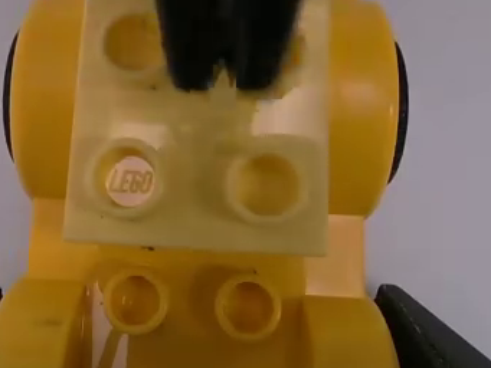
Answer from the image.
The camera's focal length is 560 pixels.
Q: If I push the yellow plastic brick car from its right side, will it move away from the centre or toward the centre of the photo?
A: away from the centre
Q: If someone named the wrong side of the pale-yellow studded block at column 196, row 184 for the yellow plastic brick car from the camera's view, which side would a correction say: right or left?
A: left
